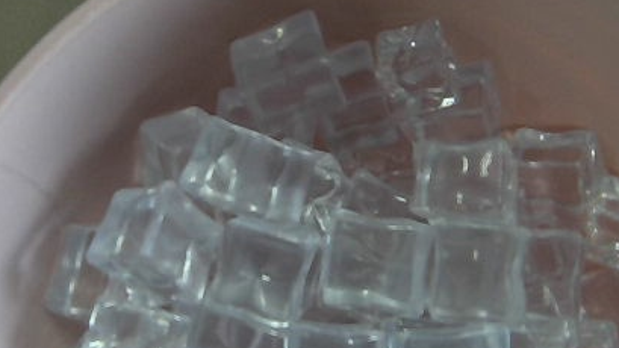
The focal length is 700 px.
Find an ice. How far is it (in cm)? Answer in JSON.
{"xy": [376, 257], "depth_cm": 17.4}
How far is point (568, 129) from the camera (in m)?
0.200
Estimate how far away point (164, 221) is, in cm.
17.0
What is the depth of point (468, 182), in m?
0.186
